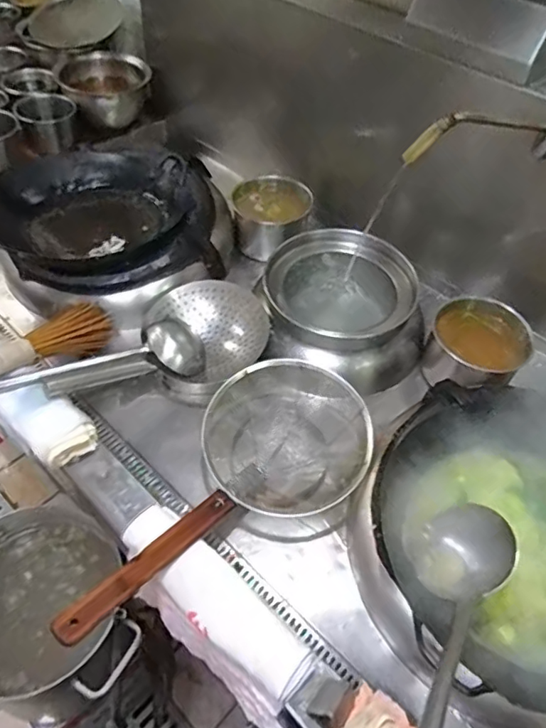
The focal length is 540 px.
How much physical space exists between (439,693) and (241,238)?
106.0 cm

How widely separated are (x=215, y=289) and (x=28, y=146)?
75.7cm

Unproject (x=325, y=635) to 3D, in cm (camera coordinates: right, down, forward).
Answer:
(8.1, 41.8, 83.7)

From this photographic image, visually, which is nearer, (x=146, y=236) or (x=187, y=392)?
(x=187, y=392)

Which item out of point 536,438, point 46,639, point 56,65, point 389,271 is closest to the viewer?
point 536,438

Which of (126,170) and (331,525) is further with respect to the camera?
(126,170)

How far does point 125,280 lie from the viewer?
1.159 metres

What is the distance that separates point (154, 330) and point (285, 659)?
0.624 m

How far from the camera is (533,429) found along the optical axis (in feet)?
2.732

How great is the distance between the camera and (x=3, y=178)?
122.4 centimetres

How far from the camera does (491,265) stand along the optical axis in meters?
1.330

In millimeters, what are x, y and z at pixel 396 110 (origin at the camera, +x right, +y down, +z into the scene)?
(353, -725, 1552)

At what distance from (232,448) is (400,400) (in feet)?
1.145

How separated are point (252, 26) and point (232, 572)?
1.483 metres

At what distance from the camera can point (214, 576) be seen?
2.581 ft

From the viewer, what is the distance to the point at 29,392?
3.054 feet

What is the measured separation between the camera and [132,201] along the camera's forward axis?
51.74 inches

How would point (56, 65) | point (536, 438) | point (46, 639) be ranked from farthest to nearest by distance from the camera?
point (56, 65), point (46, 639), point (536, 438)

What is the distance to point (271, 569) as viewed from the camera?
898 millimetres

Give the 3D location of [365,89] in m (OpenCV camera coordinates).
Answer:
(0.270, -0.797, 1.579)

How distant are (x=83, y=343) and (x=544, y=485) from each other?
877mm

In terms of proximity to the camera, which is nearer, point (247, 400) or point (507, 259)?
point (247, 400)

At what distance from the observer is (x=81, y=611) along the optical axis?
668 mm
